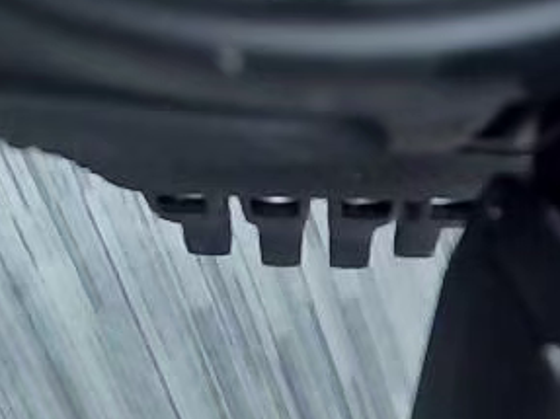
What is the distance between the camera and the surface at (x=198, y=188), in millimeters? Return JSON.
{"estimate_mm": 90}
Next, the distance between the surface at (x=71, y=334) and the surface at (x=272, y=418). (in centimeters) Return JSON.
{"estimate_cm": 23.0}
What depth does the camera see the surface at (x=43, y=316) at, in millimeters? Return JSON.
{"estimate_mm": 550}
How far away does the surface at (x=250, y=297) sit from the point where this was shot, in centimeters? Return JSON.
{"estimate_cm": 61.1}
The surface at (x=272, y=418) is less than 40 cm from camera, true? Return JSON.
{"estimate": false}
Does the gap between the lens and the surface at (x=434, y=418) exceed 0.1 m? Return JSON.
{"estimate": false}
